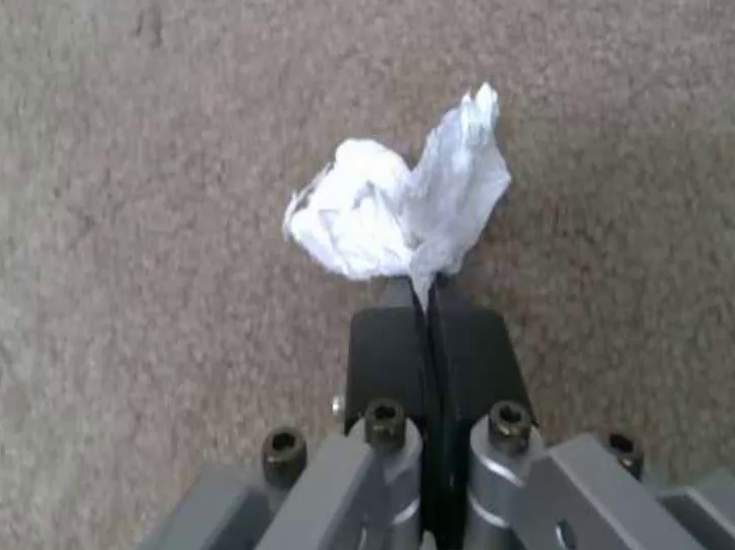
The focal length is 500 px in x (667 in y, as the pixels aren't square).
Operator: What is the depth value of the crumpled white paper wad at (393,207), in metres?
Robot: 0.121
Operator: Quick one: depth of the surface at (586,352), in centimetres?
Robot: 11.3
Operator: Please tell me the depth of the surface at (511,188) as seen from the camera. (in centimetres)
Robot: 12.1
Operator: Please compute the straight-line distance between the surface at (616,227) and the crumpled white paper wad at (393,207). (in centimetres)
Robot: 5.3
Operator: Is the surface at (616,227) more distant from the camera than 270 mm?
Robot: no
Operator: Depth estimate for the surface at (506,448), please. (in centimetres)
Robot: 8.6
